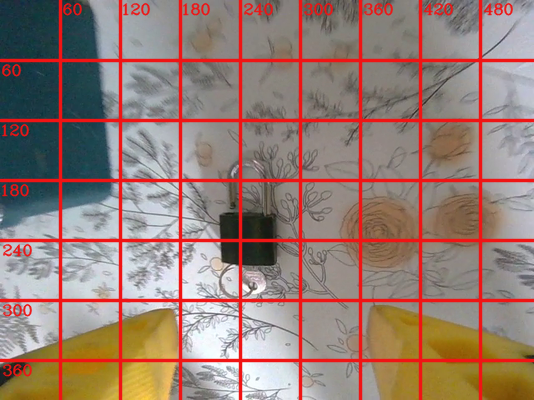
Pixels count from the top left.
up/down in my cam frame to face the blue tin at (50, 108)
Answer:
up
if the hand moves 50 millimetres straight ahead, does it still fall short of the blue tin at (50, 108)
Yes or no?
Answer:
Yes.
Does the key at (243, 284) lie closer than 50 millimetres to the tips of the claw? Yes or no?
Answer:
No.
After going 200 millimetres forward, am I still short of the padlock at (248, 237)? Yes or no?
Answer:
No.
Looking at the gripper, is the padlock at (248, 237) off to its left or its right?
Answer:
left
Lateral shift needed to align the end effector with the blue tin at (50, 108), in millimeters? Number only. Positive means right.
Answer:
-115
